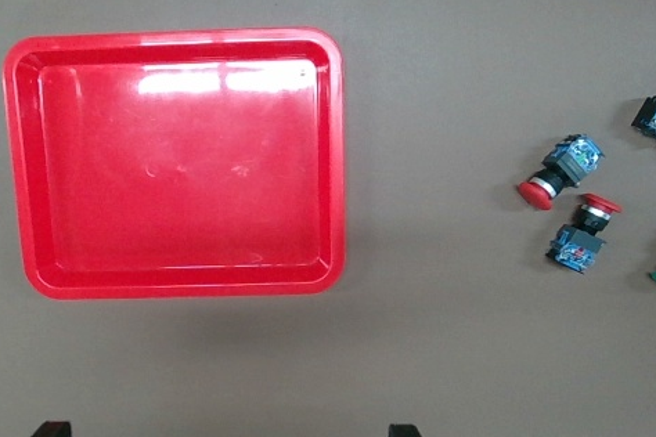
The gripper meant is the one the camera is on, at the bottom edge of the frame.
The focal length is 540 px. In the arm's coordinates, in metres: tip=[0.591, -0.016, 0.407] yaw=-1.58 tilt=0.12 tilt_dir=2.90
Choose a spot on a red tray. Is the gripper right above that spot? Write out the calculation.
Red tray: at (180, 156)
Where the gripper would land: (266, 213)
Error right in the picture ≈ -0.089 m
Error up in the picture ≈ 0.060 m
Picture right, in the arm's axes = (cos(yaw), sin(yaw)) = (cos(-1.58), sin(-1.58)) = (-0.009, -1.000)
Picture up, in the arm's axes = (-sin(yaw), cos(yaw)) = (1.000, -0.009)
Move = error right * picture right + error up * picture up = -0.089 * (-0.009, -1.000) + 0.060 * (1.000, -0.009) = (0.061, 0.088) m
New position = tip + move = (0.591, -0.016) + (0.061, 0.088) = (0.652, 0.072) m
Length of the move = sqrt(0.061^2 + 0.088^2) = 0.107 m
Lined up (within 0.02 m)? 0.107 >= 0.02, so no
